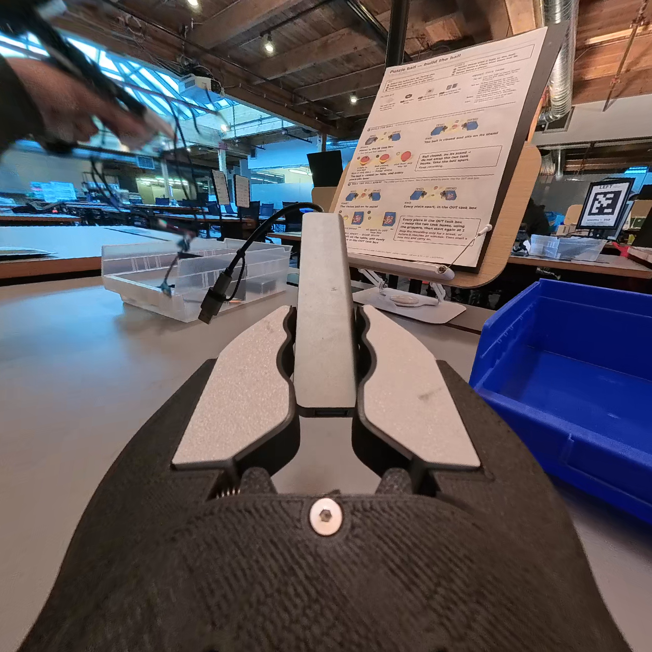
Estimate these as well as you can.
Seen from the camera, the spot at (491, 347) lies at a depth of 23 centimeters.
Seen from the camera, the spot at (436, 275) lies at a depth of 42 centimeters.
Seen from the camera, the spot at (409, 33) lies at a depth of 399 centimeters.
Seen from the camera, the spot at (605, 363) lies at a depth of 36 centimeters.
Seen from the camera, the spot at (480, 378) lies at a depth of 22 centimeters.
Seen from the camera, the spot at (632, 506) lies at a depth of 17 centimeters.
